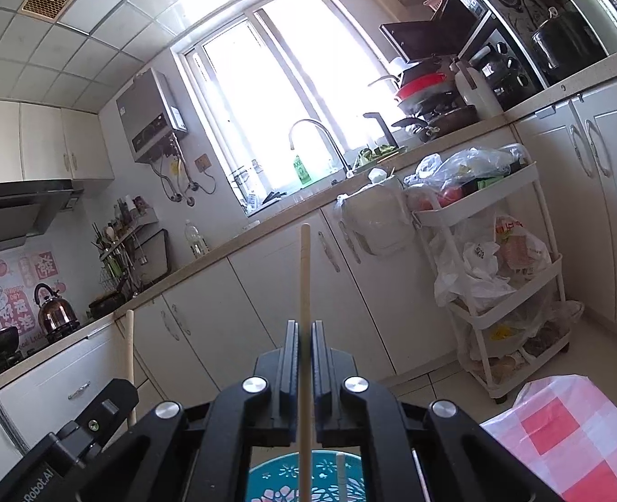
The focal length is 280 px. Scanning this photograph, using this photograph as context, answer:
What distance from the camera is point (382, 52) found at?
3.948 ft

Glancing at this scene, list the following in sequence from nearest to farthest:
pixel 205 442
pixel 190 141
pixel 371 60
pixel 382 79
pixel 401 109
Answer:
pixel 205 442, pixel 401 109, pixel 382 79, pixel 371 60, pixel 190 141

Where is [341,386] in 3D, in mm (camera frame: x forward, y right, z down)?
(79, 10, 42)

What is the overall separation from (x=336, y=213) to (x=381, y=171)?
0.206 metres

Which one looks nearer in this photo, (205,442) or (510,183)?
(205,442)

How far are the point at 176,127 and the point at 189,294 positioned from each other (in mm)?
959

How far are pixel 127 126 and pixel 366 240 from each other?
5.180ft

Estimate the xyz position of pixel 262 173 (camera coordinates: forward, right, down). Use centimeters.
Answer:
(151.3, -25.4, -43.5)

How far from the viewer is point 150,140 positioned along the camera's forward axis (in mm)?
1330

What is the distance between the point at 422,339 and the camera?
892 millimetres

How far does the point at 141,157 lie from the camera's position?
1.374 metres

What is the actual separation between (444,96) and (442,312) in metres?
0.859

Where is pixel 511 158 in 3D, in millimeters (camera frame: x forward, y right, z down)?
(524, 494, -232)

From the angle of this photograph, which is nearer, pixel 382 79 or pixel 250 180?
pixel 382 79

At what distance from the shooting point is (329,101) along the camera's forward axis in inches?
55.27

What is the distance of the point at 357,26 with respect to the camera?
1225 millimetres

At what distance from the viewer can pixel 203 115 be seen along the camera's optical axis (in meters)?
1.475

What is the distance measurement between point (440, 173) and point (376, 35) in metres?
1.203

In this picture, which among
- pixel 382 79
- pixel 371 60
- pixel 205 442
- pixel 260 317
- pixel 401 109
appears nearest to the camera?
pixel 205 442

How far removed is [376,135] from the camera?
1.267 metres

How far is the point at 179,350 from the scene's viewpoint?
3.538 ft

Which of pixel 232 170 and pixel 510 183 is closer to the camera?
pixel 510 183

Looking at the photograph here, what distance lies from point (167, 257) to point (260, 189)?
0.682 metres
